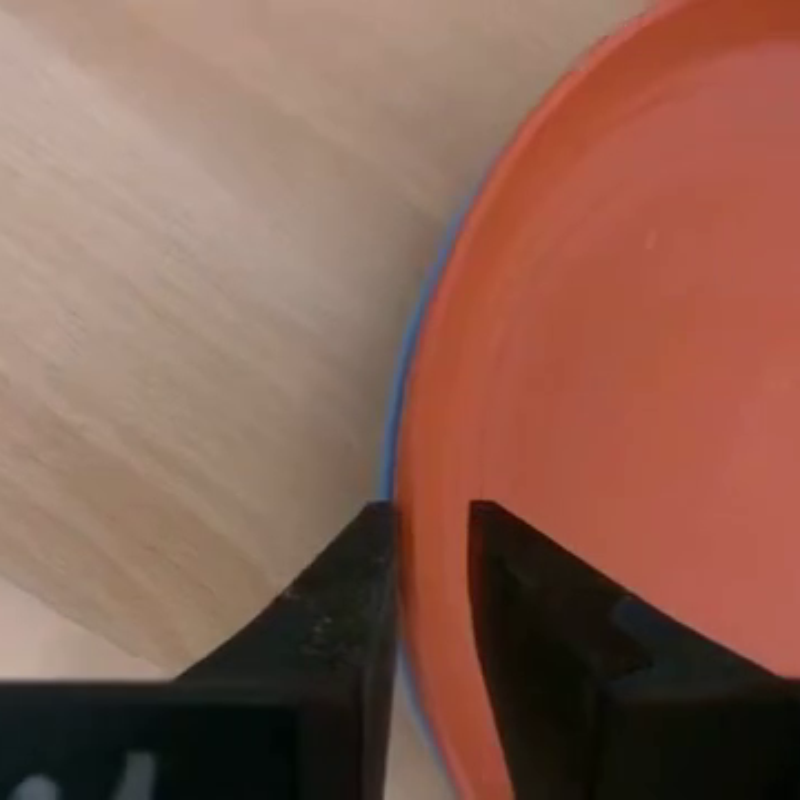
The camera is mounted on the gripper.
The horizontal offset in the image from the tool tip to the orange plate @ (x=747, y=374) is 6.8 cm right.
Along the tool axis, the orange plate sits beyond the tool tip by 4.7 cm.
